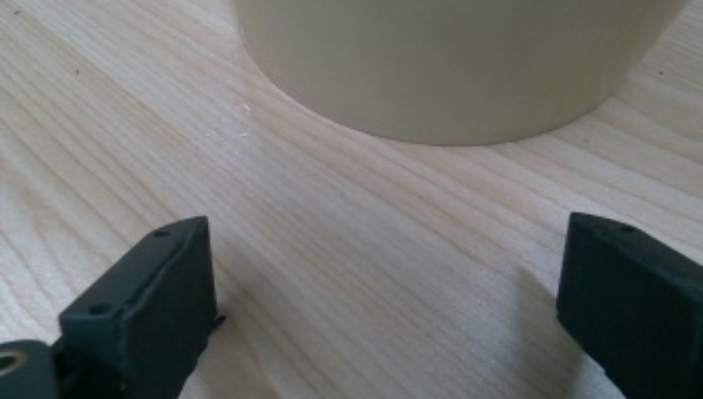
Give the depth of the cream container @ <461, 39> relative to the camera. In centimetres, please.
9.4 cm
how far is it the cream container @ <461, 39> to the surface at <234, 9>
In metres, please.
0.071 m
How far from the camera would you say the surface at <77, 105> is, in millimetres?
131 mm
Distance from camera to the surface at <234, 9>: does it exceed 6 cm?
yes
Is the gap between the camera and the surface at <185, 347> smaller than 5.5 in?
yes
